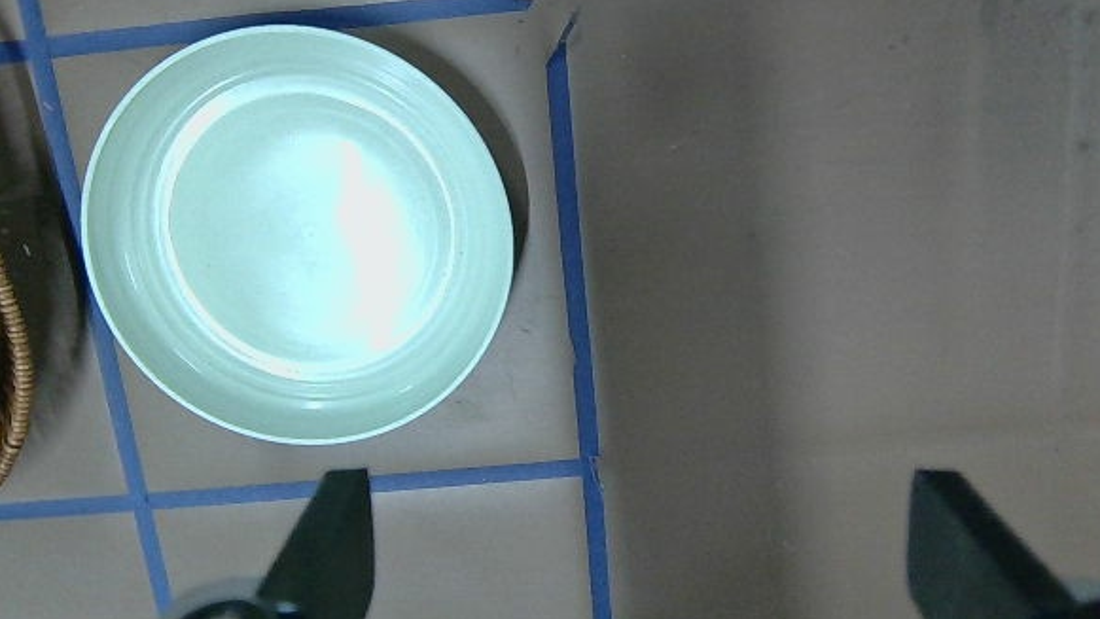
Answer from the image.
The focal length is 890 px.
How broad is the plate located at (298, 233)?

around 195 millimeters

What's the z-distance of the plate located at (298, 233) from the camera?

around 422 millimeters

